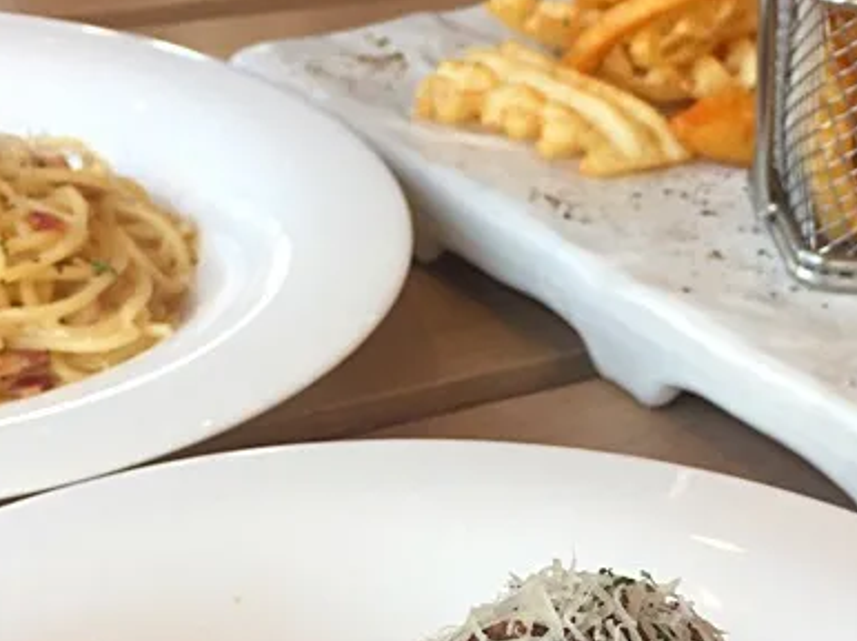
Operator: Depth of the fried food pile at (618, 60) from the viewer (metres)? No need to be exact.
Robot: Estimated at 0.71 m.
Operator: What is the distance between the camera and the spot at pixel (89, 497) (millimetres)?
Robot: Approximately 522 mm.
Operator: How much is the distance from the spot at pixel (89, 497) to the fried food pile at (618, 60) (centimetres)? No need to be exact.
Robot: Estimated: 24 cm.
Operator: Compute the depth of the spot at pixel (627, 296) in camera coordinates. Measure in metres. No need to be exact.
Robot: It's roughly 0.61 m from the lens.
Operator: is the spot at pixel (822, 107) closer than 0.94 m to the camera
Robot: Yes
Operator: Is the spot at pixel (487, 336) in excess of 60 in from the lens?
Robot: No
